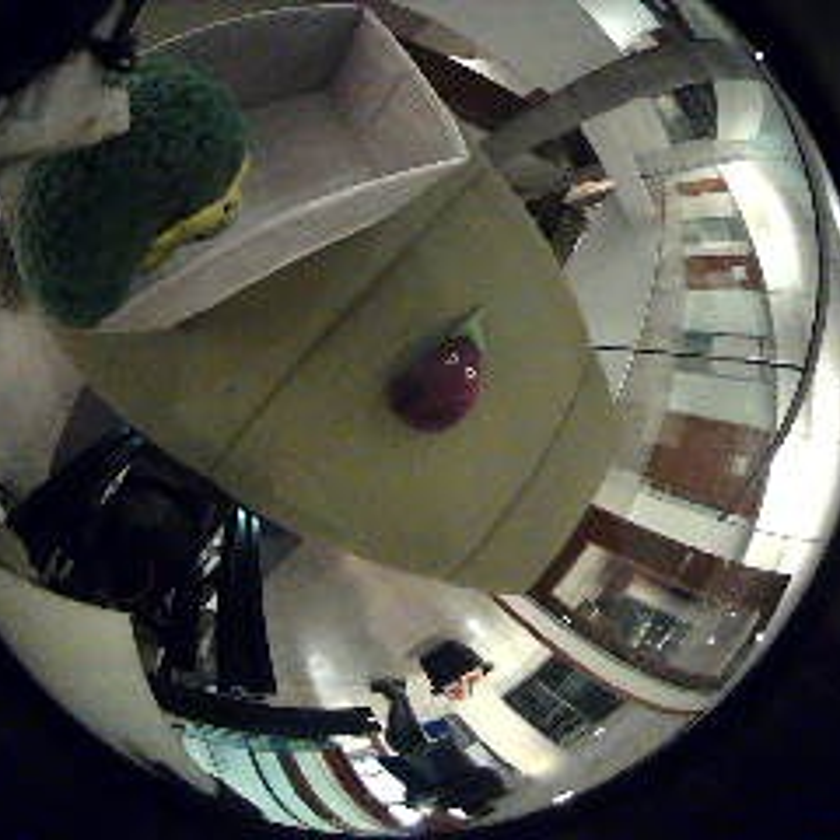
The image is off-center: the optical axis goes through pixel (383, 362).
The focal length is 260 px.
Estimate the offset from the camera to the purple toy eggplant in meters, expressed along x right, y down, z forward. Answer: (0.058, 0.042, 0.305)
